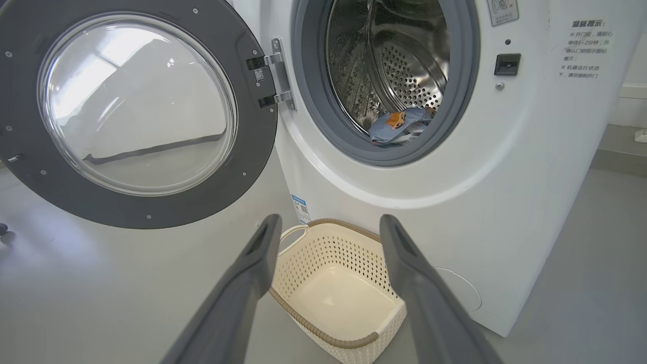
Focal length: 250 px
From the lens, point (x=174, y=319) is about 570 millimeters away.
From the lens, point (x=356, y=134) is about 517 millimeters away.
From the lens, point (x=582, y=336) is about 398 millimeters away.
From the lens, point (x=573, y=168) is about 235 millimeters away.
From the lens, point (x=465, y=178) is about 336 millimeters away.
